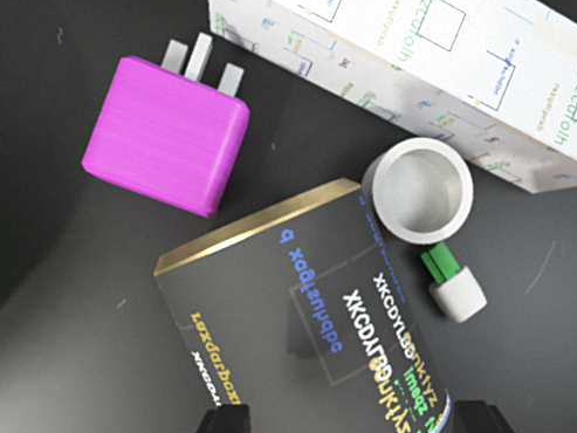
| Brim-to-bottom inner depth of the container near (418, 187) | 1.6 cm |
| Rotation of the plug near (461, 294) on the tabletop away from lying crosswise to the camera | 56 deg |
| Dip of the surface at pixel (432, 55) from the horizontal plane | 0 deg |
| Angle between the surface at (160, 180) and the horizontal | 0 deg |
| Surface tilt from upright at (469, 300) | 88 deg |
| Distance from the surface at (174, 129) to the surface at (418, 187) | 10.2 cm |
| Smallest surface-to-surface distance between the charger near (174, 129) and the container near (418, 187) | 5.2 cm |
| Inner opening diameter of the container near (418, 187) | 3.3 cm |
